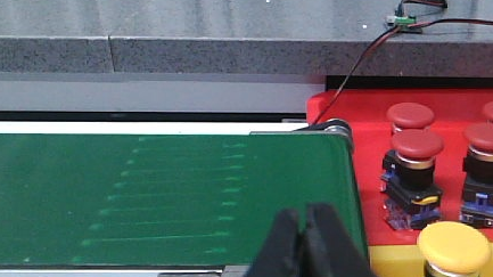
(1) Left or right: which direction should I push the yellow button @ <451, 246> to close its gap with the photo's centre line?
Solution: left
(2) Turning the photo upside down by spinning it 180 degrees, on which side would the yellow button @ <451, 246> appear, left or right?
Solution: left
